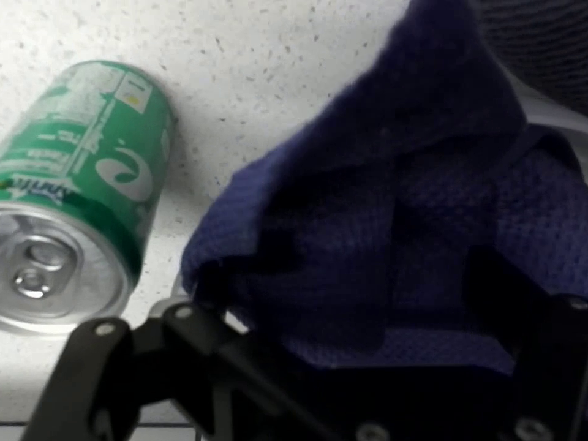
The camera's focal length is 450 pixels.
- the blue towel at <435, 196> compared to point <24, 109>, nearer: blue towel at <435, 196>
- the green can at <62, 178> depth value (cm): 11.6
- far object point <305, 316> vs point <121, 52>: point <121, 52>
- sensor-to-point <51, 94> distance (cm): 15.4
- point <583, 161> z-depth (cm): 24.1
